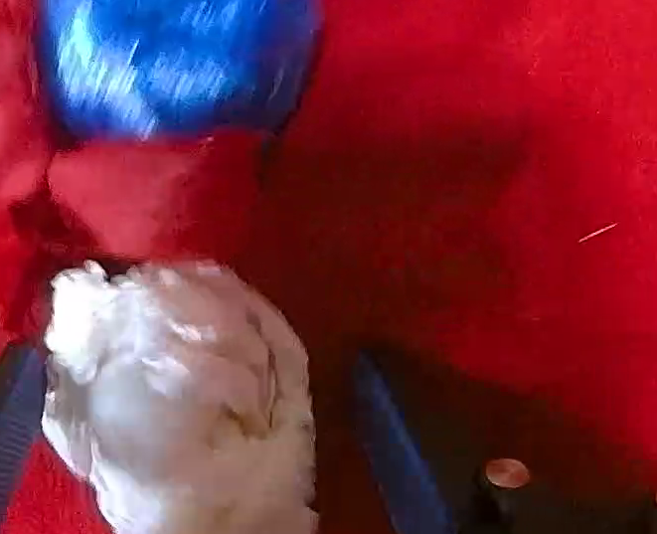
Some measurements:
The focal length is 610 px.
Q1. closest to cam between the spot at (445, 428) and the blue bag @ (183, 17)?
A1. The spot at (445, 428).

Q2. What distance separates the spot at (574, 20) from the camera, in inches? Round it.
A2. 5 inches.

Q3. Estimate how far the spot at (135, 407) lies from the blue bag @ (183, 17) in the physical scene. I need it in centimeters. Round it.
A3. 8 centimeters.

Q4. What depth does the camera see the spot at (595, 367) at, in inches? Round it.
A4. 4 inches.

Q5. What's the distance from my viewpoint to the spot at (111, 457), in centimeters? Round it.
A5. 10 centimeters.

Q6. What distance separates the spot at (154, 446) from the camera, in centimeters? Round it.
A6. 10 centimeters.

